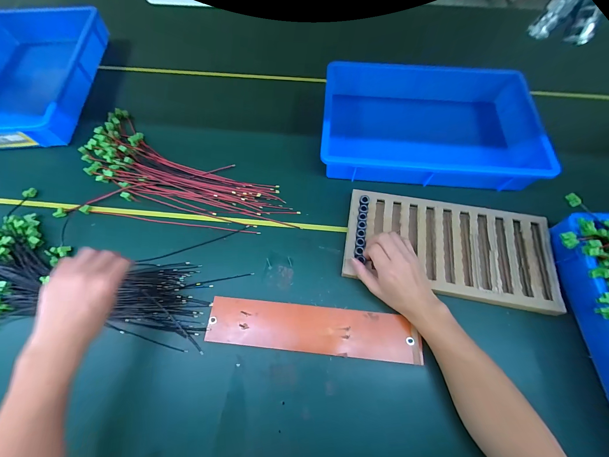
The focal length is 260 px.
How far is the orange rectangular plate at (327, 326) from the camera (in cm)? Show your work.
Edge pixels: (209, 318), (421, 342)
Actual size ≈ 35.1 cm
Size in pixels = √((421 − 209)² + (342 − 318)²) = 213 px
Depth = focal length × actual size ÷ size in pixels = 260 × 35.1 ÷ 213 = 42.8 cm
